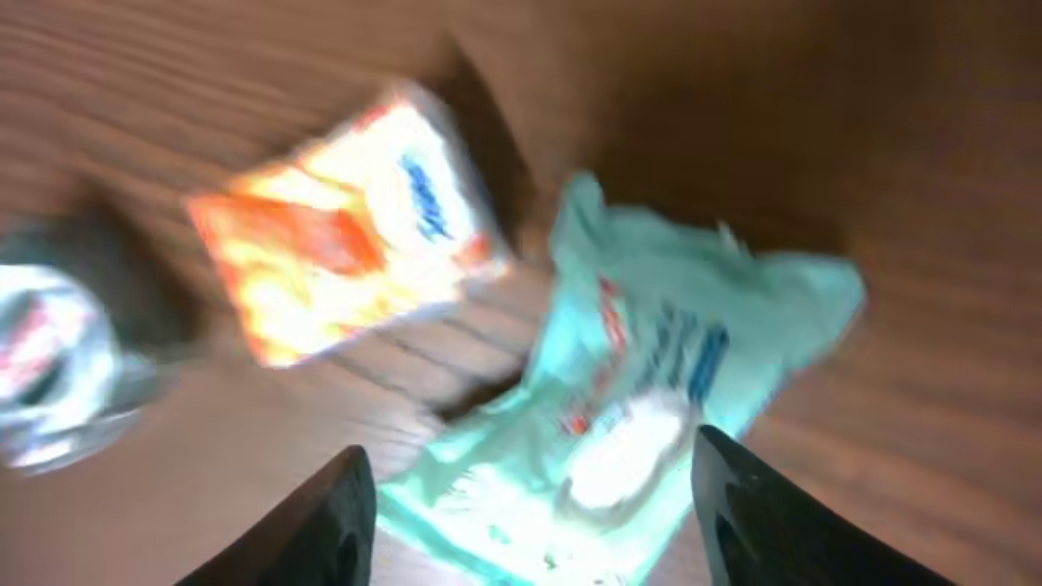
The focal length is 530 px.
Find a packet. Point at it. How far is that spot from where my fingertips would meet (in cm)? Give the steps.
Where the fingertips would meet: at (515, 484), depth: about 9.5 cm
Packet: at (352, 238), depth: about 13.4 cm
Ahead = object depth - fingertip depth = 13.4 - 9.5 = 3.9 cm
Right of the fingertips: about -4.1 cm
Down from the fingertips: about -4.8 cm
Distance = sqrt(ahead^2 + right^2 + down^2) = sqrt(3.9^2 + (-4.1)^2 + (-4.8)^2) = 7.4 cm
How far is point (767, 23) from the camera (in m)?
0.136
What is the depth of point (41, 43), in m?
0.175
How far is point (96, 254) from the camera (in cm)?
16.8
